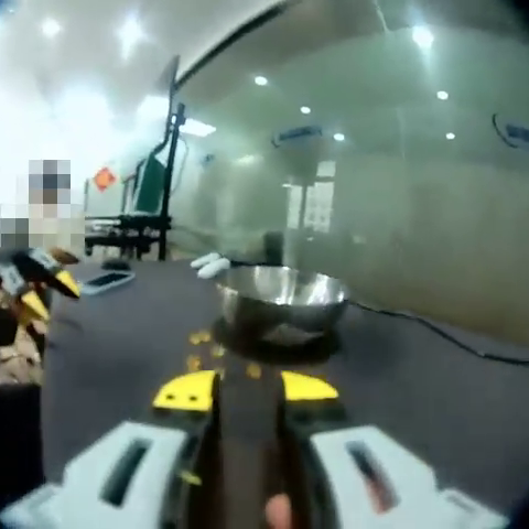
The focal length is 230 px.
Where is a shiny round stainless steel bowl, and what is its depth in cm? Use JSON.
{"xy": [285, 305], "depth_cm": 23.8}
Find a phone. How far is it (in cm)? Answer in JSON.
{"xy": [109, 280], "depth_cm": 49.9}
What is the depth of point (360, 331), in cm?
38.2
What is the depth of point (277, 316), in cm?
24.5
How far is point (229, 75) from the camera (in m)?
1.04
